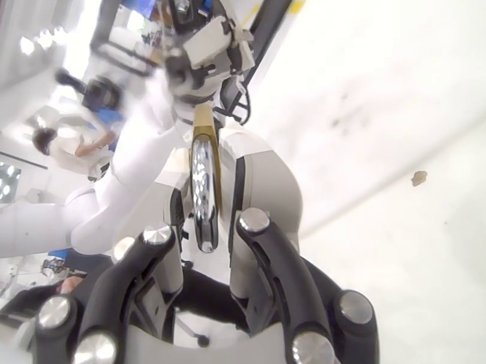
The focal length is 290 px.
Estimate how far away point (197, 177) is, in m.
0.111
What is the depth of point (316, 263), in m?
0.301
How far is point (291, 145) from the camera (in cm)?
42.2
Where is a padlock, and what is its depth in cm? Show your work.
Position in the image: (202, 137)
Opposite edges: (190, 179), (220, 178)
Span in the image = sqrt((220 - 190)^2 + (179 - 178)^2) = 30 px
True span ≈ 1.2 cm
Distance from the camera = focal length * true span / span in the image = 290 * 1.2 / 30 = 11.6 cm
